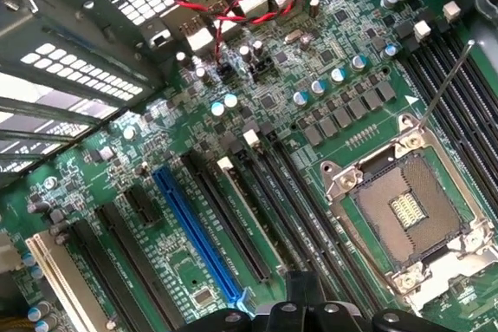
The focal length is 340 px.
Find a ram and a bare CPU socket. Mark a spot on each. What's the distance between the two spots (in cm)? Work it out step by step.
Ram: pixel (253, 216), depth ~ 20.4 cm
Bare CPU socket: pixel (406, 207), depth ~ 20.8 cm
Difference across the image ~ 9.4 cm
Depth difference = 20.8 - 20.4 = 0.4 cm
Straight-line distance = sqrt(difference across the image**2 + depth difference**2) = sqrt(9.4**2 + 0.4**2) = 9.4 cm
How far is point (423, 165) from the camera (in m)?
0.207
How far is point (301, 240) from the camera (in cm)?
20.8
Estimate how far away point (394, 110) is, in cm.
20.9
